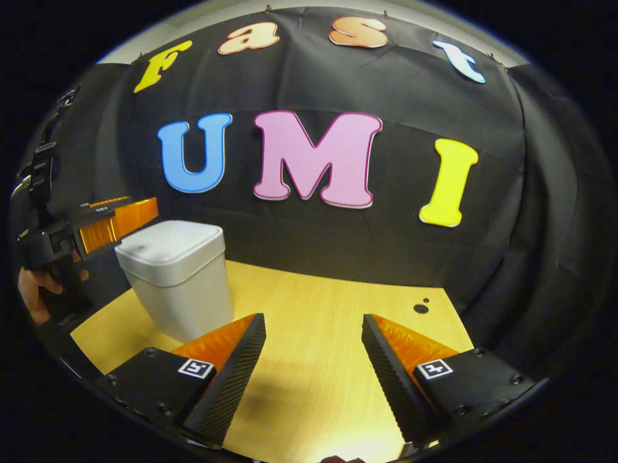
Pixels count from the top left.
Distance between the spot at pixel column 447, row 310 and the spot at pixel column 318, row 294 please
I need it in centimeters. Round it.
46 centimeters
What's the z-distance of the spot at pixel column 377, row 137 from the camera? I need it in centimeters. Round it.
46 centimeters
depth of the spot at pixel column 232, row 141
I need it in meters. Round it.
0.53 meters
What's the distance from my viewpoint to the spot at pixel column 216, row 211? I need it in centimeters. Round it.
65 centimeters
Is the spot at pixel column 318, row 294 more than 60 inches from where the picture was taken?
no
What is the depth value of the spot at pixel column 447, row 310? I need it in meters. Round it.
0.54 meters
